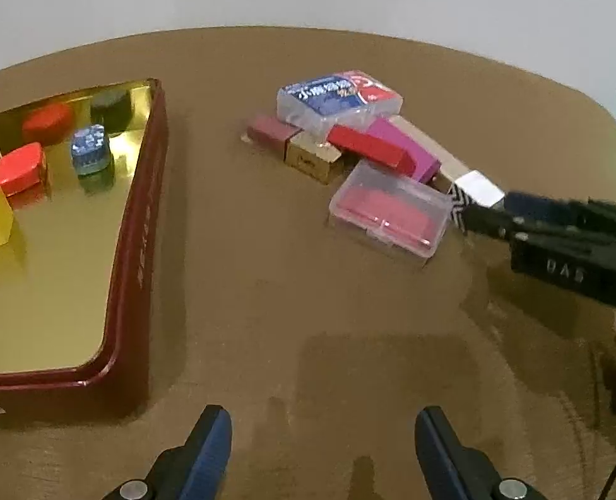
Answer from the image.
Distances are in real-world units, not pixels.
d(the spot at pixel (255, 242), the spot at pixel (606, 409)): 26.9cm
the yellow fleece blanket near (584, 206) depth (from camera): Not in the image
range to the round brown table near (327, 277): 24.2cm
more remote of the spot at pixel (513, 287) and the spot at pixel (121, 140): The spot at pixel (121, 140)
nearest pick (the spot at pixel (360, 280), the dark red metal tin): The dark red metal tin
